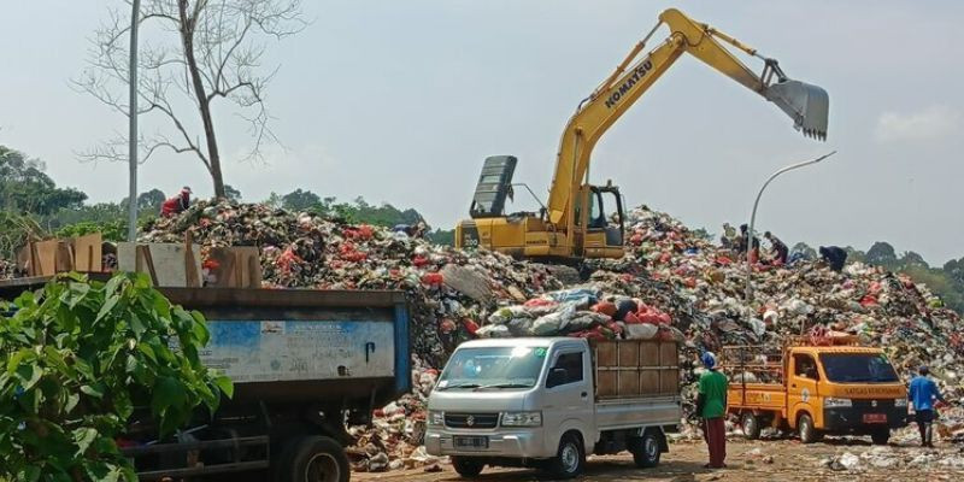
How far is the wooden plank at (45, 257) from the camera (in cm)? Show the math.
Edge pixels: (45, 240), (45, 276)
Real size ~ 38.0 cm
Size in pixels = 276 - 240 = 36 px
Focal length ~ 1380 px
Distance from the camera = focal length * real size / size in pixels = 1380 * 38.0 / 36 = 1456.7 cm
